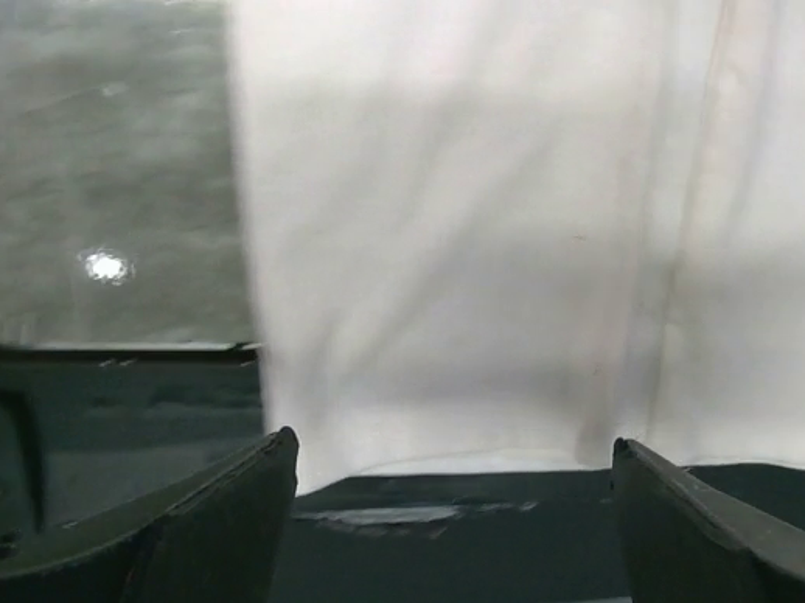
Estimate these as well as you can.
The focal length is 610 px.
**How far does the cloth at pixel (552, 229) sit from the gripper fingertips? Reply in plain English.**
The straight-line distance between the gripper tips and the cloth at pixel (552, 229) is 108 mm.

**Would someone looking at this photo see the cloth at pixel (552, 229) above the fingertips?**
Yes.

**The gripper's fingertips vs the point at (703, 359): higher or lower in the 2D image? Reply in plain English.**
In the 2D image, the gripper's fingertips appear lower than the point at (703, 359).

